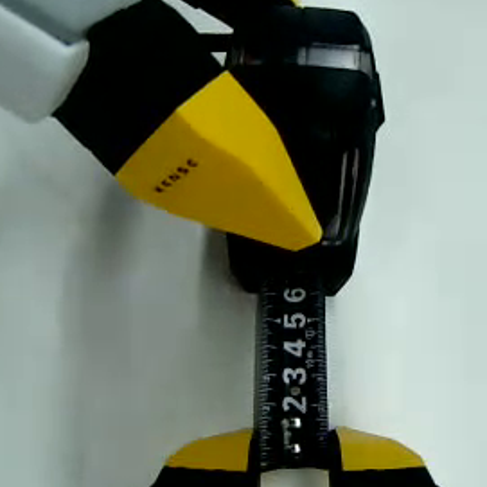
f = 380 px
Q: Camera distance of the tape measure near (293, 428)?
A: ~11.0 cm.
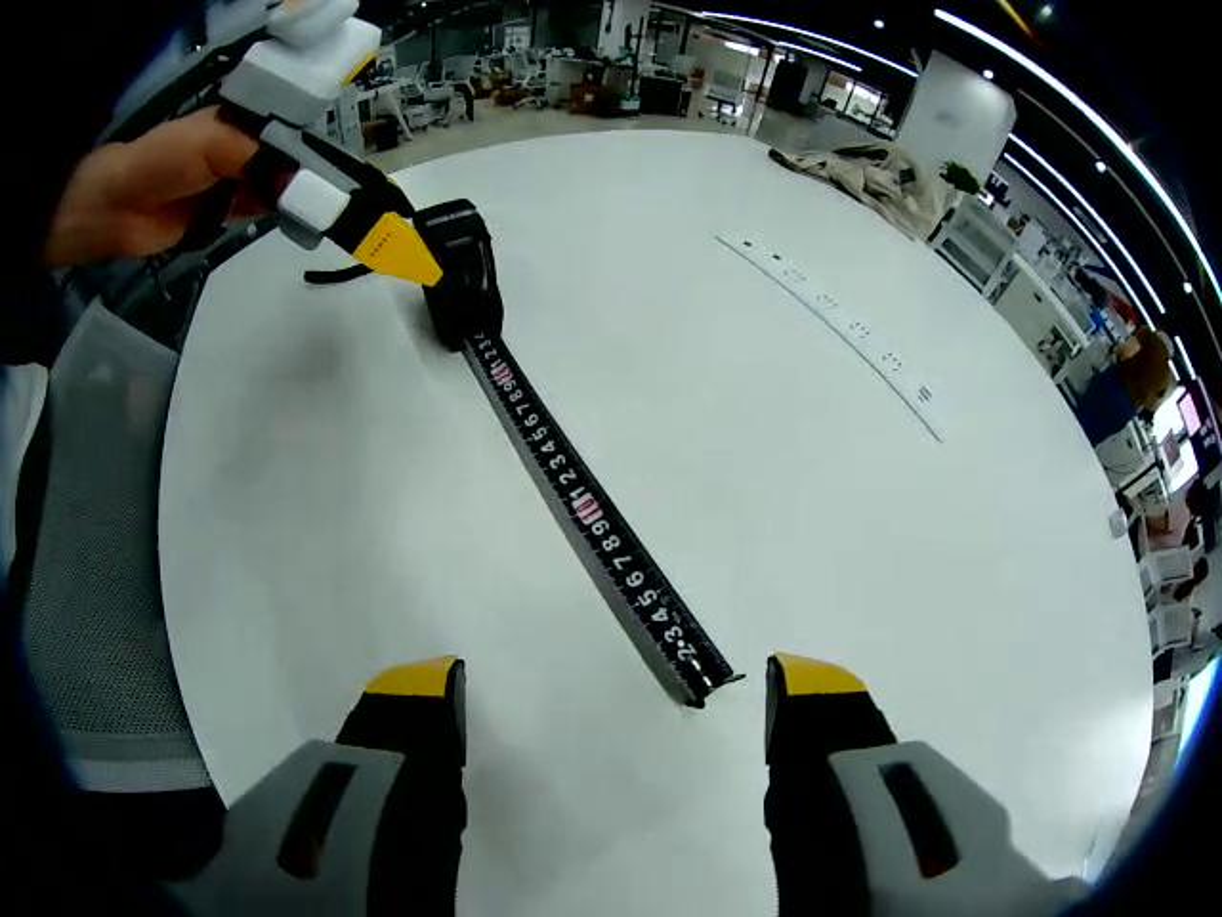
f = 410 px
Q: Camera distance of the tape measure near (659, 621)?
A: ~16.7 cm.
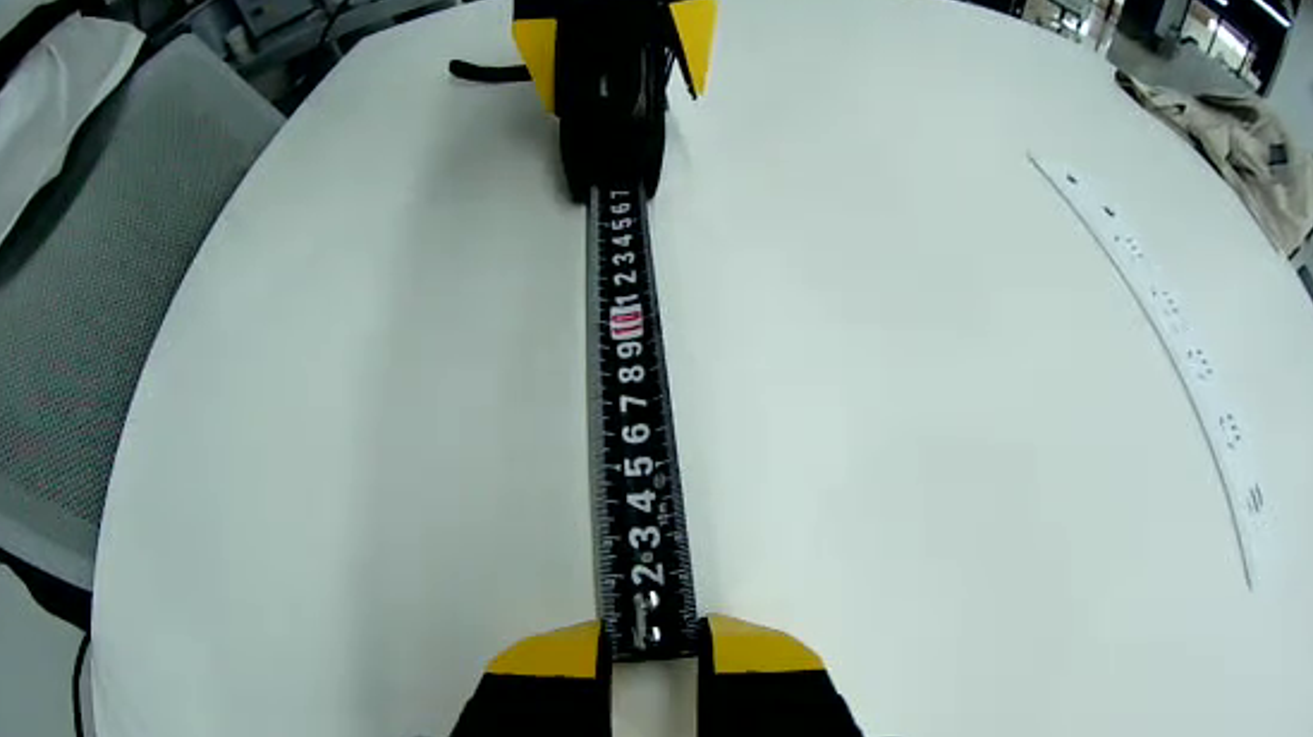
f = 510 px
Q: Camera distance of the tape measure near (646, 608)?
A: ~11.5 cm.
